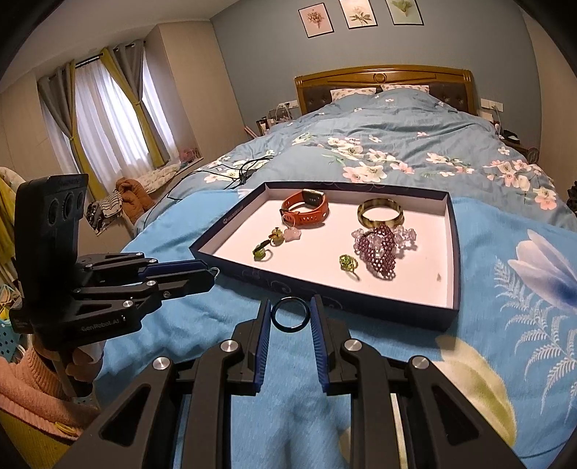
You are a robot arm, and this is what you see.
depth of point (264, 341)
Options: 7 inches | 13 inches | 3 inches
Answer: 3 inches
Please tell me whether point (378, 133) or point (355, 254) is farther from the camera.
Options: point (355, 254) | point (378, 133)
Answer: point (378, 133)
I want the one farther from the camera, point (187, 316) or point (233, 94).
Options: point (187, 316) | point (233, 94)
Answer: point (233, 94)
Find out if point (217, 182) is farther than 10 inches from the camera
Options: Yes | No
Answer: Yes
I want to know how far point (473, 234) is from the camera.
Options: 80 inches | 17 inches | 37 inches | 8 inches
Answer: 8 inches
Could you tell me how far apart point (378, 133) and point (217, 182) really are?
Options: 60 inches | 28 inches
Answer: 28 inches
